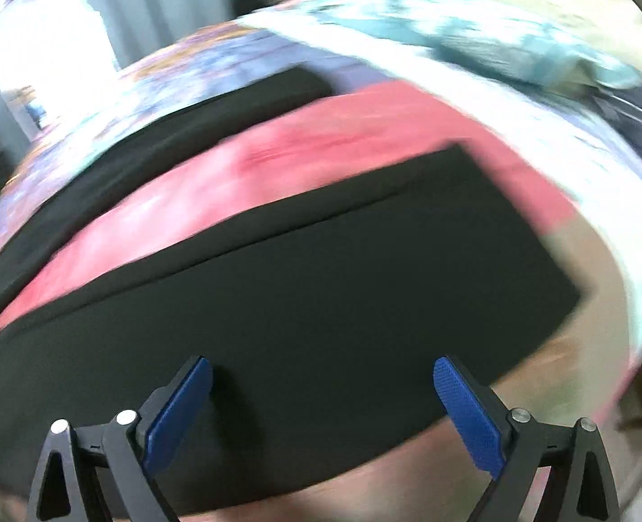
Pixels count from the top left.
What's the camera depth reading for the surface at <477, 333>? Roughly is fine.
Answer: 11 centimetres.
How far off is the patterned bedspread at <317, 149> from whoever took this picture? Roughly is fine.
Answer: 20 centimetres.
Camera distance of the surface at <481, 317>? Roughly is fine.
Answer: 11 centimetres.
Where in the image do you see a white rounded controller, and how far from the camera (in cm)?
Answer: Can't see any white rounded controller.
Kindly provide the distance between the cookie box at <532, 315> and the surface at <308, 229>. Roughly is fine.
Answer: No cookie box visible.
